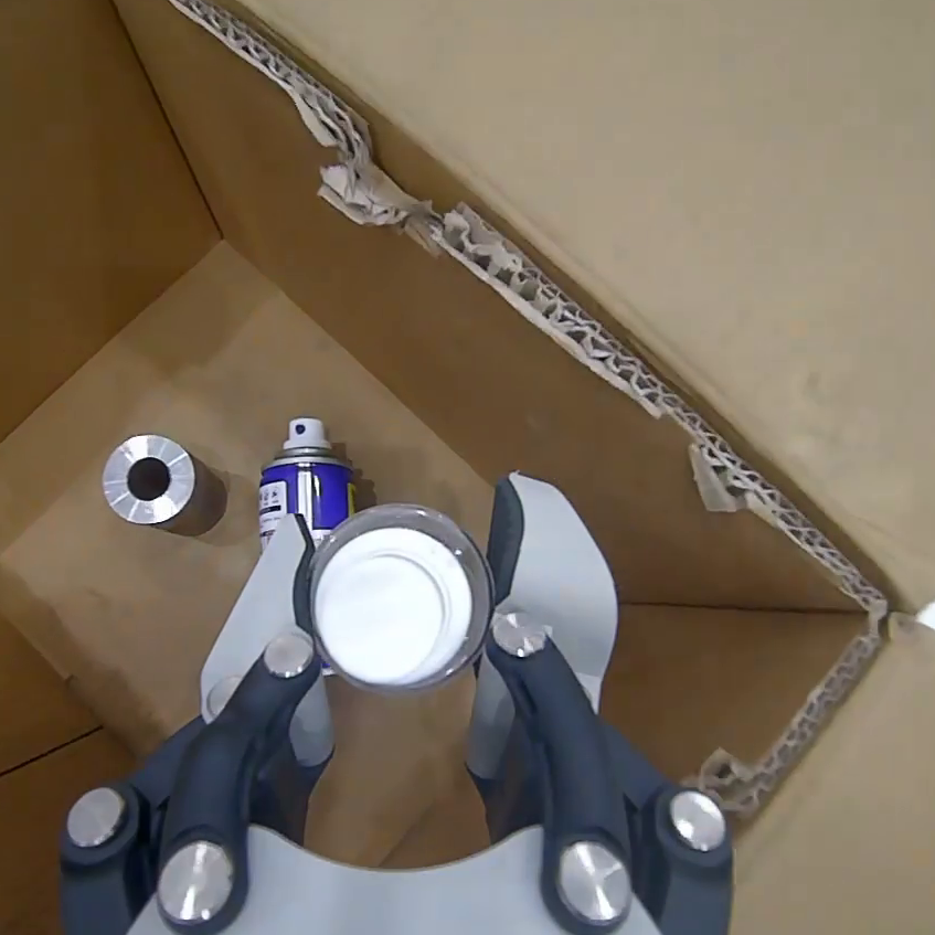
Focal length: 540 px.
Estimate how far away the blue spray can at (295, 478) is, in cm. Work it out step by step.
Actual span: about 4.2 cm
Edge pixels: (261, 478), (354, 478)
Apparent span = 354 - 261 = 93 px
Distance = focal length * actual span / apparent span = 540 * 4.2 / 93 = 24.4 cm
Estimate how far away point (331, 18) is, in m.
0.135
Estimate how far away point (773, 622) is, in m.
0.155
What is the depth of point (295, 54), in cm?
13.6
